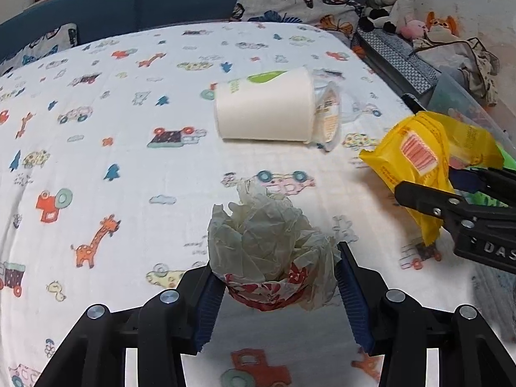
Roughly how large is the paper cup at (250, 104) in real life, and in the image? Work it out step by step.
Real span ≈ 8.2 cm
Edges: (215, 104), (314, 104)
Span in the image = 314 − 215 = 99 px
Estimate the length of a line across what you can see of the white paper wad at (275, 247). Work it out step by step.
Real span ≈ 4.4 cm
Edges: (232, 296), (304, 215)
Span in the image = √((304 − 232)² + (296 − 215)²) = 108 px
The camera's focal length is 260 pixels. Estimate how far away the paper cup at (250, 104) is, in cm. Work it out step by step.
Distance = focal length × real span ÷ span in the image = 260 × 8.2 ÷ 99 = 21.5 cm
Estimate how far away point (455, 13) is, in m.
0.779
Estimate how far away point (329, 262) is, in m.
0.097
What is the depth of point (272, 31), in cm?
43.9
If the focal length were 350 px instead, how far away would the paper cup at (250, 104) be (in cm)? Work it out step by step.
Distance = focal length × real span ÷ span in the image = 350 × 8.2 ÷ 99 = 29.0 cm
